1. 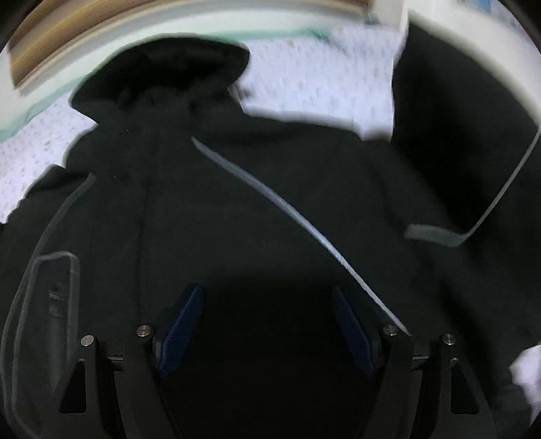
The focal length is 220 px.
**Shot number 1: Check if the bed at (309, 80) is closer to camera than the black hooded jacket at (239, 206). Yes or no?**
No

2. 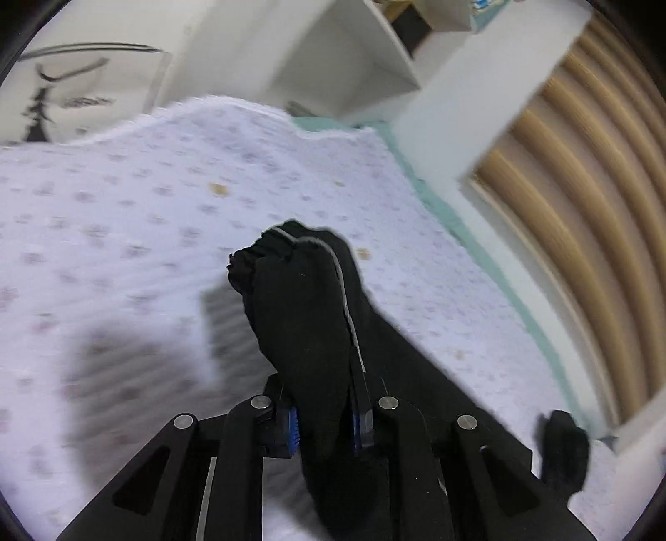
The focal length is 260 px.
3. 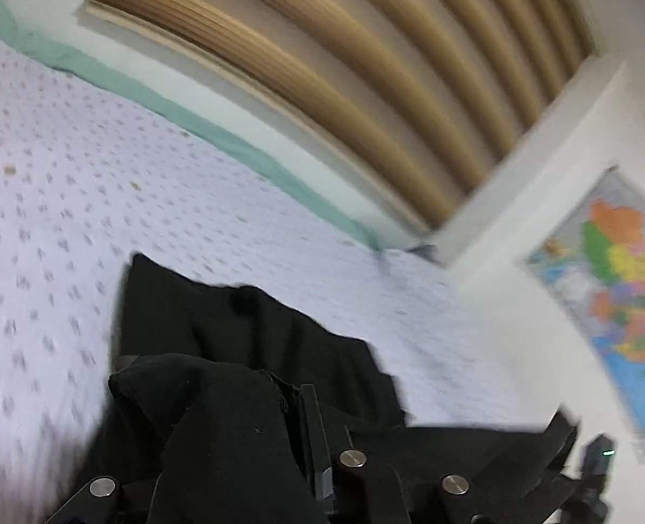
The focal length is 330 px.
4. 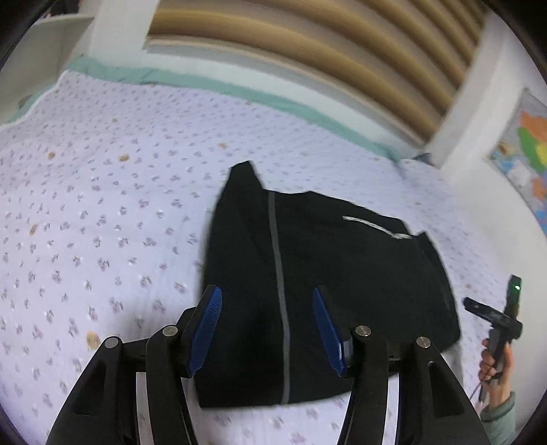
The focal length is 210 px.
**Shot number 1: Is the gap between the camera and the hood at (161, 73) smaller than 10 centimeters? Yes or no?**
No

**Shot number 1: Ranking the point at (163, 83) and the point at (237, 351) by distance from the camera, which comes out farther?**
The point at (163, 83), I'd say.

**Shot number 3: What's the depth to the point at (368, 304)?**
The camera is 83.2 centimeters from the point at (368, 304).

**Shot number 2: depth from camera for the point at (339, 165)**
The point at (339, 165) sits about 50.4 centimeters away.

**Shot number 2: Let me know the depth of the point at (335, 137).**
About 56.3 centimeters.

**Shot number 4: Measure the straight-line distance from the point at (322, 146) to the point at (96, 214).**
It comes to 64.8 centimeters.

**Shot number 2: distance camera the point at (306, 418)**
8.8 centimeters from the camera.

